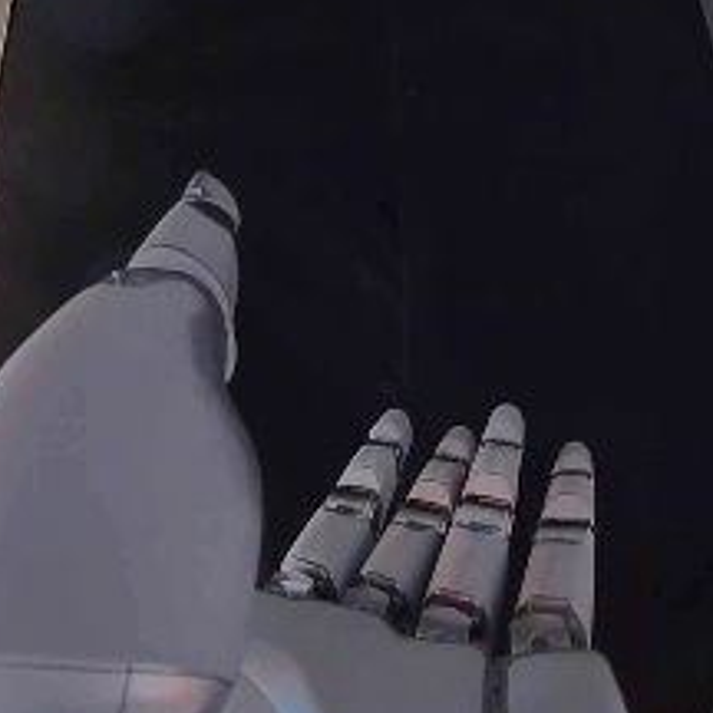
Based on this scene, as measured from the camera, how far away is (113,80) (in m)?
0.81

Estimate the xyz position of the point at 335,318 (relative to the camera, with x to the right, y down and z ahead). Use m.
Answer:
(-0.032, -0.045, 0.665)

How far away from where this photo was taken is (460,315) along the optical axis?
60.6cm

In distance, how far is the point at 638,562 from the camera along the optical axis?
48.2 centimetres

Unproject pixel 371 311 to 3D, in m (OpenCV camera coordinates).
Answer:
(0.022, -0.051, 0.649)

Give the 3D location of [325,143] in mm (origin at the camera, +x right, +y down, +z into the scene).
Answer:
(-43, -269, 679)

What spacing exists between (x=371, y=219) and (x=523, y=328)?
0.25m

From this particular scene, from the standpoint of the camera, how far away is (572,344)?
54.3 centimetres

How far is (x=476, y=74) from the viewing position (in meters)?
0.61

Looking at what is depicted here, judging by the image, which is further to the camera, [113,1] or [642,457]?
[113,1]

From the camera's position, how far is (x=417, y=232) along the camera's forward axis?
2.096 feet

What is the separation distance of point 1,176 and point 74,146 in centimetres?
34.5

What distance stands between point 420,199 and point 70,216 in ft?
2.49

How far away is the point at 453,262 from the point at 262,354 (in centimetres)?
31.7

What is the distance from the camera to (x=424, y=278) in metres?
0.63

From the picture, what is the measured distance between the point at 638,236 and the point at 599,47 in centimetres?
22.4

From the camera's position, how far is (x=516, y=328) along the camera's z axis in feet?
1.87

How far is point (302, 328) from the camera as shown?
673 mm

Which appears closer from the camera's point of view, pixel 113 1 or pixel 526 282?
pixel 526 282

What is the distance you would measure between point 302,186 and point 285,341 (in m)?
0.20
